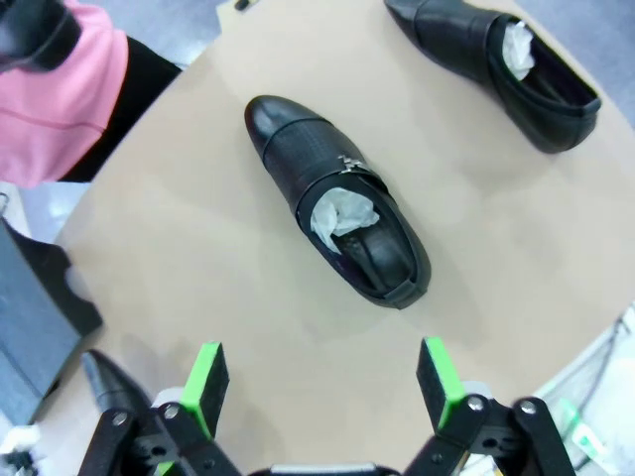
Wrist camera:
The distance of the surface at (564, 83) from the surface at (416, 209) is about 203 millimeters.
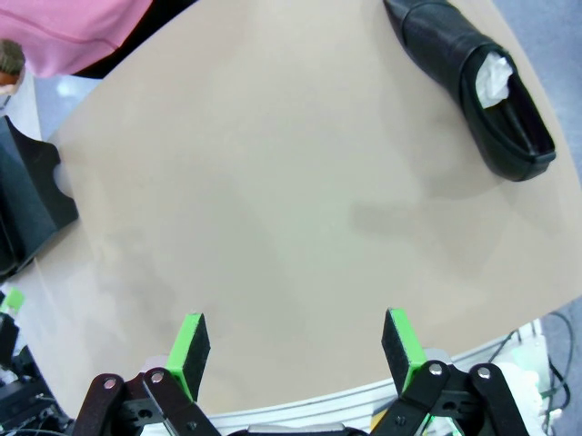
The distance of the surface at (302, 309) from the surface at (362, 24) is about 366 millimeters.
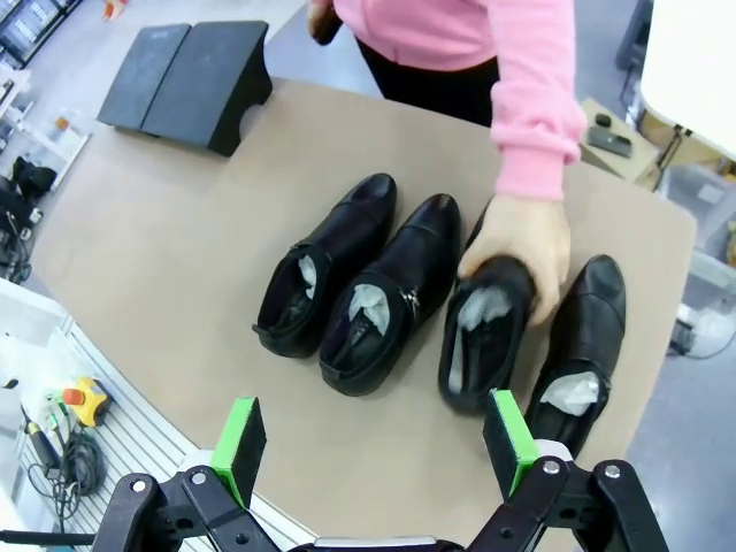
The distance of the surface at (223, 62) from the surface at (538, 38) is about 533 millimeters.
